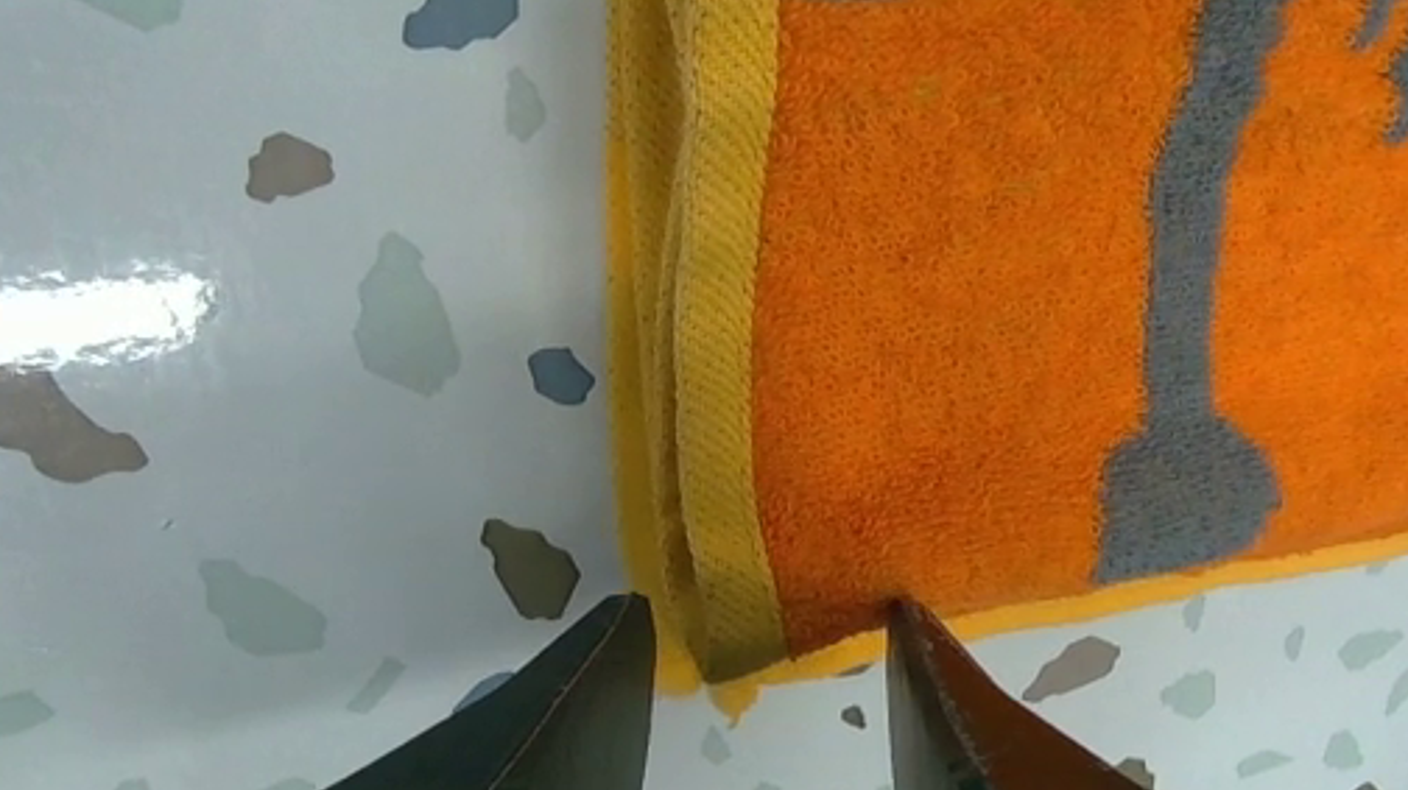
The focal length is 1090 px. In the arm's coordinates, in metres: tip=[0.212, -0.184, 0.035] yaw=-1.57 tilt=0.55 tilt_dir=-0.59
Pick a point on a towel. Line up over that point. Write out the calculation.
Towel: at (1157, 168)
Going straight down, the gripper lands at: (758, 608)
Error right in the image: about 0.058 m
Error up in the image: about 0.057 m
Image right, in the arm's axes = (cos(yaw), sin(yaw)) = (cos(-1.57), sin(-1.57)) = (0.001, -1.000)
Image up, in the arm's axes = (-sin(yaw), cos(yaw)) = (1.000, 0.001)
Move = error right * image right + error up * image up = 0.058 * (0.001, -1.000) + 0.057 * (1.000, 0.001) = (0.057, -0.058) m
Target = tip + move = (0.212, -0.184) + (0.057, -0.058) = (0.269, -0.242) m
Distance to move = sqrt(0.057^2 + (-0.058)^2) = 0.081 m
Lined up before moving (within 0.02 m)? 0.081 >= 0.02, so no
